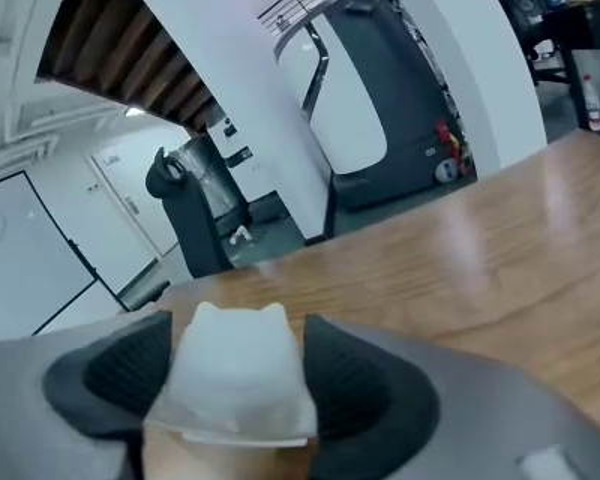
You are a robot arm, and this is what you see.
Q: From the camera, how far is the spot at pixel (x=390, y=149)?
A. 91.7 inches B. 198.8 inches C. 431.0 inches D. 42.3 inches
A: D. 42.3 inches
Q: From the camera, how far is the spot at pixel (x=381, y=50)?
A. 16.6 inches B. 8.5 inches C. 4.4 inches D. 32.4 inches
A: D. 32.4 inches
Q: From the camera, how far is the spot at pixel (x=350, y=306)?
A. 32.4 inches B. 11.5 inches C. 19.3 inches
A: B. 11.5 inches
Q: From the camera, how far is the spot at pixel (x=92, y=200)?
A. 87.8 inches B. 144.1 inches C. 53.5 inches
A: A. 87.8 inches
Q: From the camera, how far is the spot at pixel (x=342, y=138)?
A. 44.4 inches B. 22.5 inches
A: A. 44.4 inches
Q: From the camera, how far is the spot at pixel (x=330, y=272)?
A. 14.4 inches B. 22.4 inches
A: A. 14.4 inches
